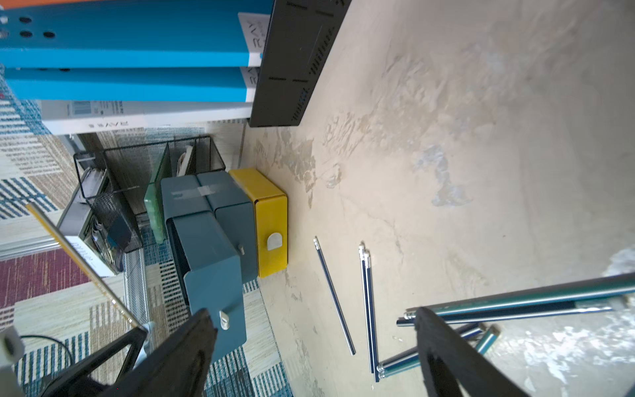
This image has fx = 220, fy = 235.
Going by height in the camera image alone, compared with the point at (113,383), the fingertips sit higher.
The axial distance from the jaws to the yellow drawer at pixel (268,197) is 35 cm.
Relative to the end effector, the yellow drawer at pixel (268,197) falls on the left.
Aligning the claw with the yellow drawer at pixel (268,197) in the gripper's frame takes 10 cm left and 12 cm down.
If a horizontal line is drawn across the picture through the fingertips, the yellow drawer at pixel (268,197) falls above it.
